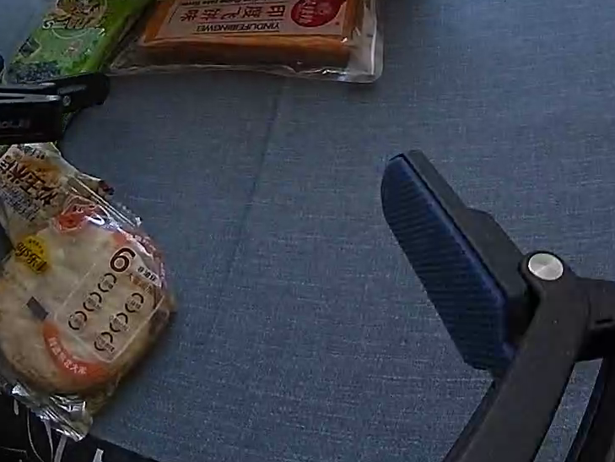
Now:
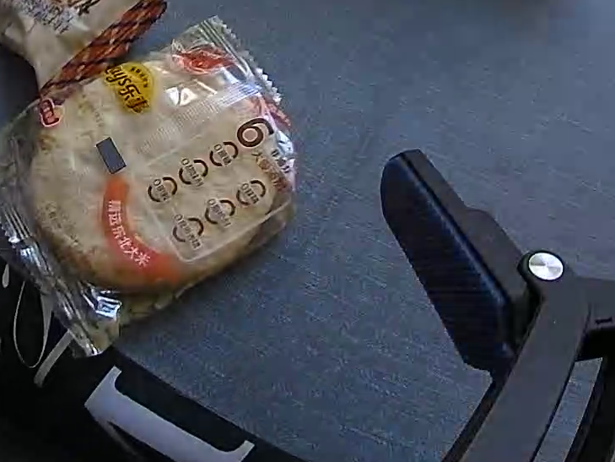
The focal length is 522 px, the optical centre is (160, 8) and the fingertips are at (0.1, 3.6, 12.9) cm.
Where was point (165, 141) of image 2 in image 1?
[68, 286]
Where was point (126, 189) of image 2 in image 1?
[55, 328]
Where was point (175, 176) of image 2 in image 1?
[82, 309]
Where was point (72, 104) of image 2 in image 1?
[2, 281]
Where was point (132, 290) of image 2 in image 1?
[87, 391]
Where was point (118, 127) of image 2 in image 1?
[35, 287]
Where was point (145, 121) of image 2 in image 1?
[51, 276]
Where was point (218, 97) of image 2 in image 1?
[92, 242]
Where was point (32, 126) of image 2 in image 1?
out of view
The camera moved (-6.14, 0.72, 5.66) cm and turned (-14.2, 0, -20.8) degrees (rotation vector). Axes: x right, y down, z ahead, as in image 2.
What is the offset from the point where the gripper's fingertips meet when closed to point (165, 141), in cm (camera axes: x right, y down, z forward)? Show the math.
Same point in image 1: (68, 286)
Lens distortion: too large to triangulate
Depth ≈ 14.3 cm
Right of the camera = (x - centre x) * depth / focal length = (165 - 160) * 14.3 / 522 = 0.1 cm
Down from the camera = (y - centre y) * depth / focal length = (141 - 8) * 14.3 / 522 = 3.6 cm
From the fingertips = (right, down, depth) - fingertips = (0.1, 3.6, 14.3) - (0.1, 3.6, 12.9) = (0.0, 0.0, 1.4) cm
If I closed now, would that point be between the fingertips? maybe
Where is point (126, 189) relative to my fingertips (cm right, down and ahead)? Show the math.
Same point in image 1: (55, 328)
Lens distortion: too large to triangulate
Depth ≈ 13.6 cm
Right of the camera ≈ -0.9 cm
Down from the camera ≈ 4.9 cm
From the fingertips = (right, down, depth) - fingertips = (-0.9, 4.9, 13.6) - (0.1, 3.6, 12.9) = (-1.0, 1.3, 0.7) cm
If I closed now, would that point be between the fingertips? maybe
